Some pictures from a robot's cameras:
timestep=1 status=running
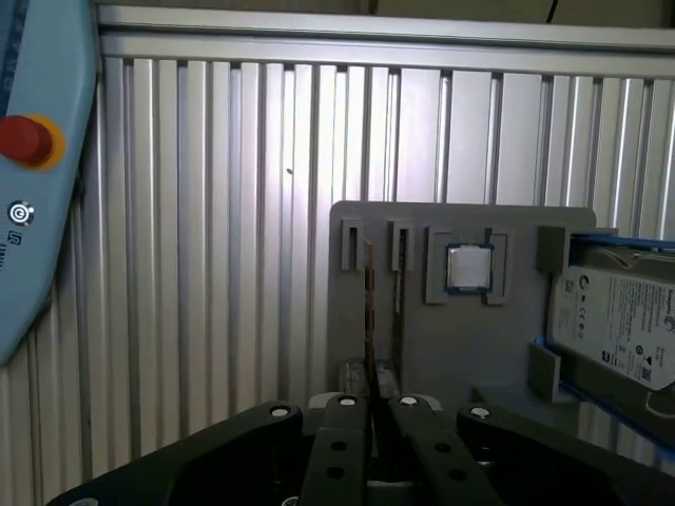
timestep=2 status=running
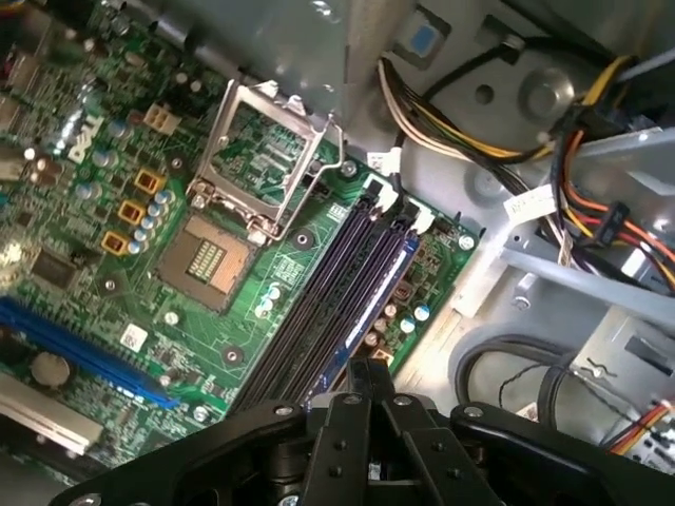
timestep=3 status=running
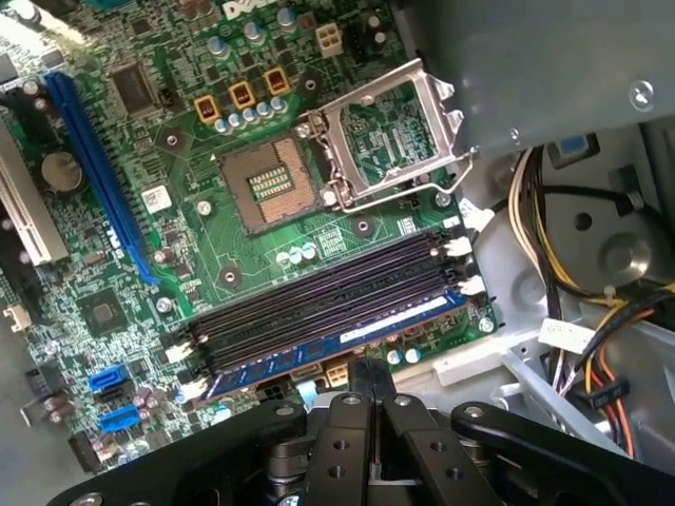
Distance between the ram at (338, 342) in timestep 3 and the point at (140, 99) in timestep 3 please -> Approximately 0.154 metres.
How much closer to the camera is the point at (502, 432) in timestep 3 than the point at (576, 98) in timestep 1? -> 0.217 metres.
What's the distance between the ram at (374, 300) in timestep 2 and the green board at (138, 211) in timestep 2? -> Approximately 0.128 metres.
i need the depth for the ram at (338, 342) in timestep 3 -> Approximately 0.201 metres.
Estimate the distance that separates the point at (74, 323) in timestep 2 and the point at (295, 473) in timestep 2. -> Approximately 0.177 metres.
